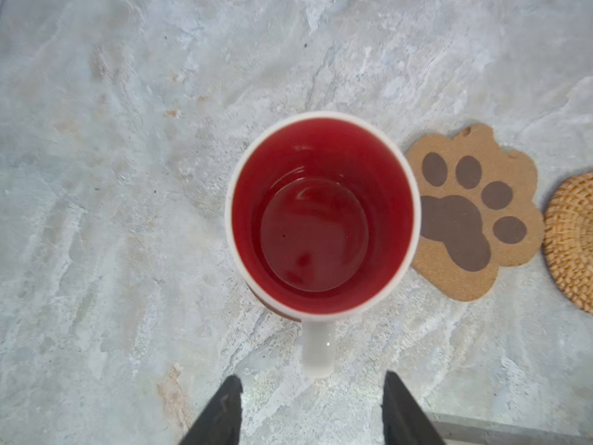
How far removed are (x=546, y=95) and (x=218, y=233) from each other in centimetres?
28.6

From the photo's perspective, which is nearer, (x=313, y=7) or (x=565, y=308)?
(x=565, y=308)

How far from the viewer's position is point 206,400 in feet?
0.636

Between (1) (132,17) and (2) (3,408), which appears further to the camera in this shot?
(1) (132,17)

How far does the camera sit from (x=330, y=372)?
194mm

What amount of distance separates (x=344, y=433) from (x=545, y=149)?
25.6cm

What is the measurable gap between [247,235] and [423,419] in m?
0.093

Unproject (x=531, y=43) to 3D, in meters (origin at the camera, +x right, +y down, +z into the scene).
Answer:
(0.199, -0.141, 0.232)

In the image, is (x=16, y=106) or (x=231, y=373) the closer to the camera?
(x=231, y=373)

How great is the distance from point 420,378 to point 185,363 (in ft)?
0.549

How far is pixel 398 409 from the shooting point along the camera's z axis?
0.073 metres

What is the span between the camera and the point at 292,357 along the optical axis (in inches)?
7.76

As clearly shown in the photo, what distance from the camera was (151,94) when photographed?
0.752ft

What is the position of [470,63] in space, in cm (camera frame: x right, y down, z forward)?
(14.5, -12.3, 23.0)

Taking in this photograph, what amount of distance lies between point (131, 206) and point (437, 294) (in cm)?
23.8

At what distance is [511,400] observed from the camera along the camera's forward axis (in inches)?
7.48

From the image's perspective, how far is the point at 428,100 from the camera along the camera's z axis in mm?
225

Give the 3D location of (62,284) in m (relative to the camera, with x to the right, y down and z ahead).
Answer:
(-0.170, 0.043, 0.208)

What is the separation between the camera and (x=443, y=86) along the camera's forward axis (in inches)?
8.94

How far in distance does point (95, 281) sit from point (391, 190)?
0.701ft

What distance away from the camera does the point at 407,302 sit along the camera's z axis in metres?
0.201
